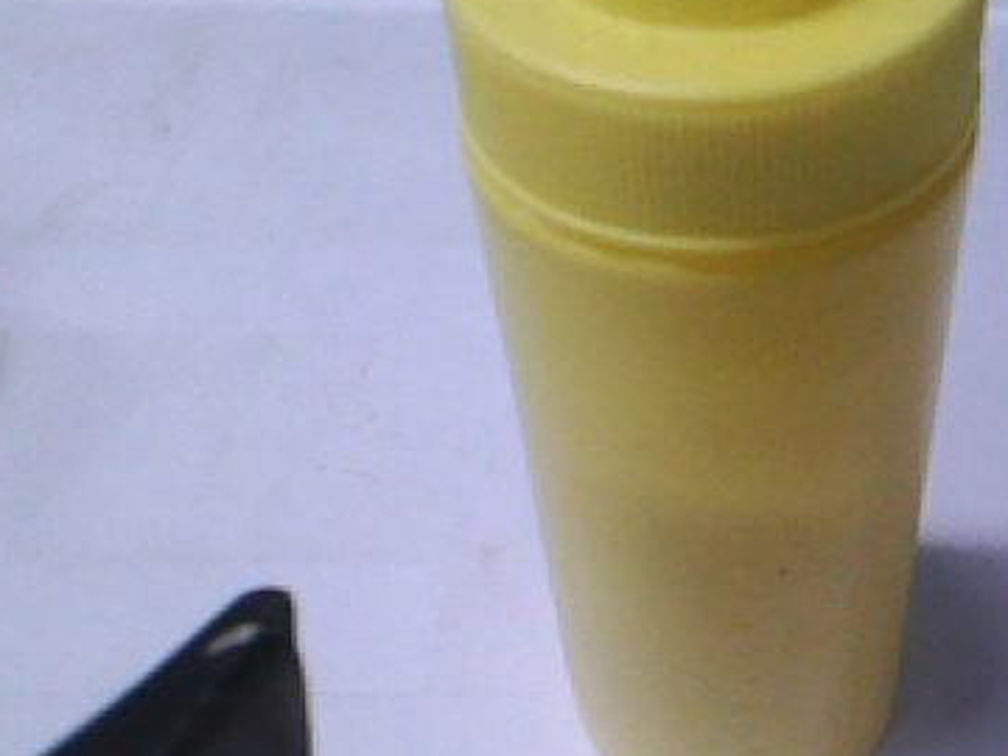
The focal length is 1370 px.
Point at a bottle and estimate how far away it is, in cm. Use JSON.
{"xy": [721, 315], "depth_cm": 14.3}
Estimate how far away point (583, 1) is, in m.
0.13
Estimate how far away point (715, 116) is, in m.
0.12
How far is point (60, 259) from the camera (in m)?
0.35
